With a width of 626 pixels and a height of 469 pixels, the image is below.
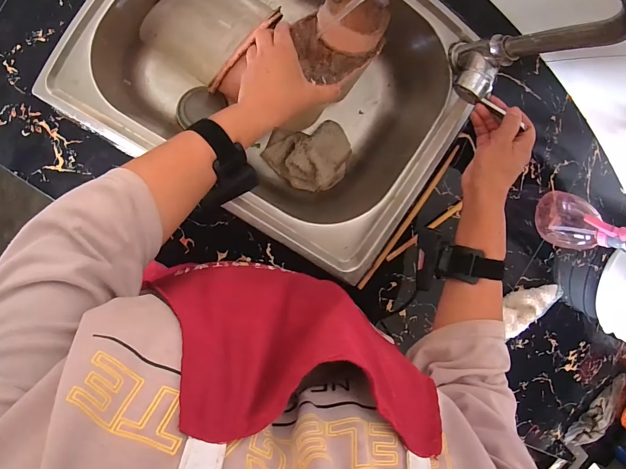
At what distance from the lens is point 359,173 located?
0.62 m

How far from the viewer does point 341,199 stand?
0.63 meters

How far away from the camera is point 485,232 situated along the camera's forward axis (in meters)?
0.35

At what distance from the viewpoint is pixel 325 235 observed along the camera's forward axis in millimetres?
464

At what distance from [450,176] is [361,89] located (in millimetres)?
240

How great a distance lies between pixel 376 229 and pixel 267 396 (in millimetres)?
313

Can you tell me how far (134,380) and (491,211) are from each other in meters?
0.35

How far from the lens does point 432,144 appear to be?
1.505ft

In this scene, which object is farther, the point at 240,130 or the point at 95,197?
the point at 240,130

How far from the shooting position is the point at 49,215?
0.21 metres

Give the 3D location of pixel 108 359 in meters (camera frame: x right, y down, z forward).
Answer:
(-0.098, 0.059, 0.149)

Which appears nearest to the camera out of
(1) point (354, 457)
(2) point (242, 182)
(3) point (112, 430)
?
(3) point (112, 430)

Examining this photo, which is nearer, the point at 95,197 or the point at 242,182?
the point at 95,197

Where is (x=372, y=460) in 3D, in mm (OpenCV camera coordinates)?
(36, 122, 172)

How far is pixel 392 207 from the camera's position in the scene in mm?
465

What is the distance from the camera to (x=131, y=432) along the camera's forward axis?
13.3 centimetres

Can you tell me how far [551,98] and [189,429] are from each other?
25.48 inches

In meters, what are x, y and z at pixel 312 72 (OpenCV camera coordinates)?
(0.002, -0.195, 0.409)

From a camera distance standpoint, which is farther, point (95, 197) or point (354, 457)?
point (95, 197)

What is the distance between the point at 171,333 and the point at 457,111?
437mm

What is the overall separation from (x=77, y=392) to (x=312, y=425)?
122 mm

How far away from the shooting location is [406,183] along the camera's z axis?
0.46 meters

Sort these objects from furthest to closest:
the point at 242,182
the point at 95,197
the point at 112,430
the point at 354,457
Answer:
the point at 242,182
the point at 95,197
the point at 354,457
the point at 112,430
